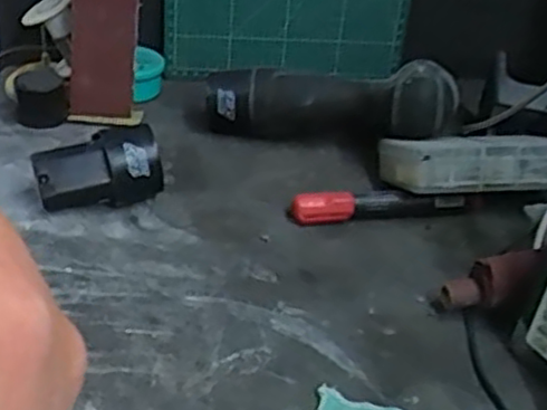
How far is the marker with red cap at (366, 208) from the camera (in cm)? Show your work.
Endpoints: (288, 211), (466, 196)
Physical size ~ 12.3 cm
Size in pixels = sqrt((466 - 288)**2 + (211 - 196)**2) = 179 px
Focal length ~ 770 px
Distance = focal length * physical size / size in pixels = 770 * 12.3 / 179 = 52.9 cm
